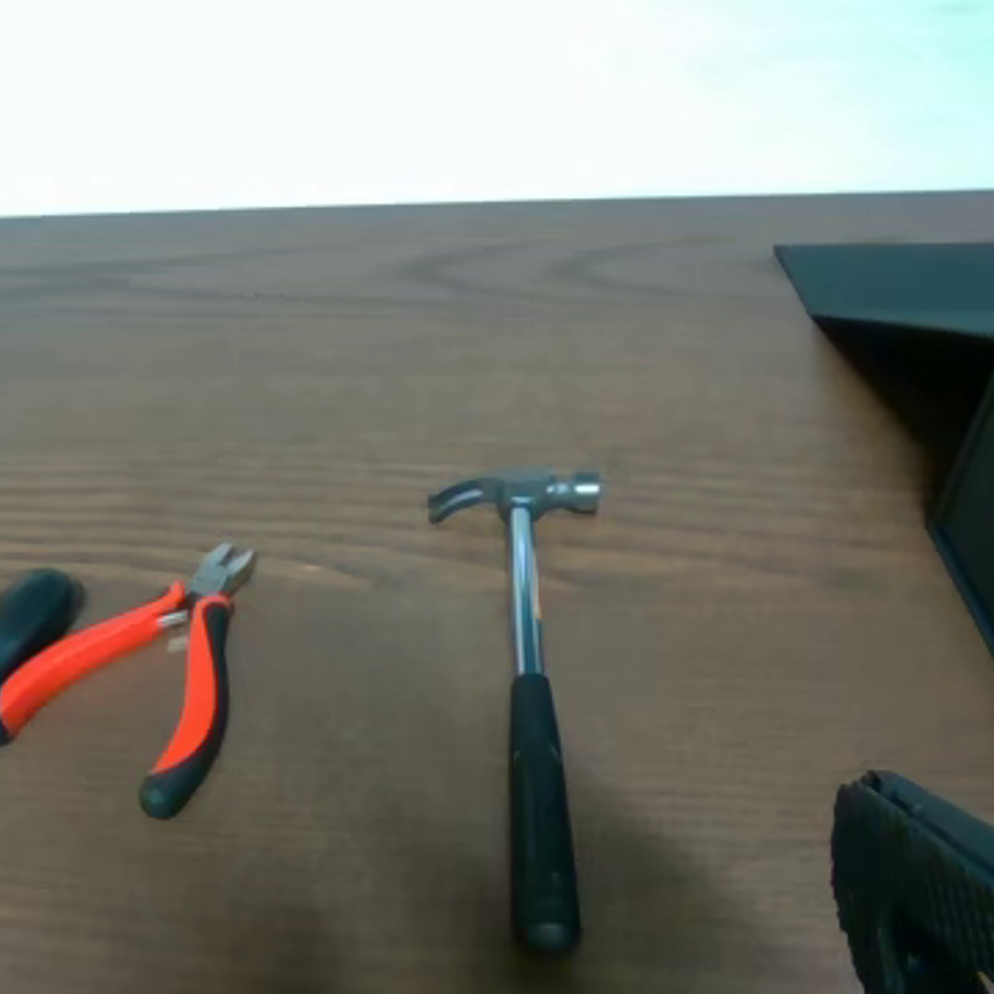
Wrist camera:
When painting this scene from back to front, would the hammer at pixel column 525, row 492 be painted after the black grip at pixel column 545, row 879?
no
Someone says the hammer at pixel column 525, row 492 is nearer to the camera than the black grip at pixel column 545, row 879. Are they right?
no
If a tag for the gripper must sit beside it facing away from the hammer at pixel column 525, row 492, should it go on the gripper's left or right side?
left
